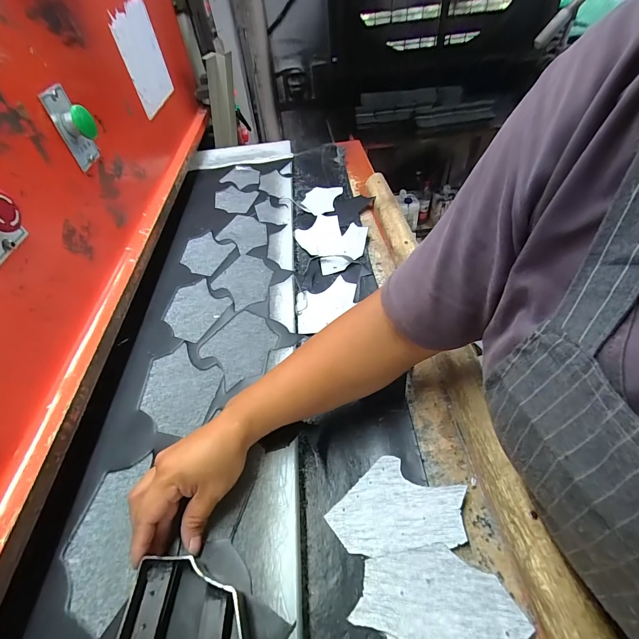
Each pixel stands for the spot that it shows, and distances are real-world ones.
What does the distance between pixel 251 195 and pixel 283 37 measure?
136.5 cm

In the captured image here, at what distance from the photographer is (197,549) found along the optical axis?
0.992 feet

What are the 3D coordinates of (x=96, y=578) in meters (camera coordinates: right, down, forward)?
(-0.204, 0.238, 0.301)

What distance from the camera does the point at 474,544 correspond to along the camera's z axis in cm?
31.6

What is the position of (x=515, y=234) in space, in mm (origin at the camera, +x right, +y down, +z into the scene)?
(126, -55, 211)

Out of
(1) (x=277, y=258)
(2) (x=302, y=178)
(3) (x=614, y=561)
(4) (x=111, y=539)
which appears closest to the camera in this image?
(3) (x=614, y=561)

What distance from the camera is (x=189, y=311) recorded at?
530mm

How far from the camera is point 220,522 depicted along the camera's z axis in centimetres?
32.7

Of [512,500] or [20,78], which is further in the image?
[20,78]

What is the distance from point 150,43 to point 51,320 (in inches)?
25.91

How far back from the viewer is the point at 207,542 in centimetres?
31.5

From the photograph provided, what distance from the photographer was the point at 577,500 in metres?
0.182

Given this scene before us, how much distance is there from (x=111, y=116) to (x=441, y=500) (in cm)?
78.4

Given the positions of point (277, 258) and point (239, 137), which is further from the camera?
point (239, 137)

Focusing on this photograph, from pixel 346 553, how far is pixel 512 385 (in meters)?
0.243

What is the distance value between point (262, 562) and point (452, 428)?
0.806ft

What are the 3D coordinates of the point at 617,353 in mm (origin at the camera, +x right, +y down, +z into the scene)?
(150, 17, 165)

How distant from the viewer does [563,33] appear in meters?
1.459

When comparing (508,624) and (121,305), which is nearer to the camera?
(508,624)

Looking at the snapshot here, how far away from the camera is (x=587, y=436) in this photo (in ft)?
0.566

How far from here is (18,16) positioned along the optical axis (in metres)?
0.357

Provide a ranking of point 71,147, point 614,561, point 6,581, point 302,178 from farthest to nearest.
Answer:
point 302,178, point 71,147, point 6,581, point 614,561

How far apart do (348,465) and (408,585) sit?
12.3 cm
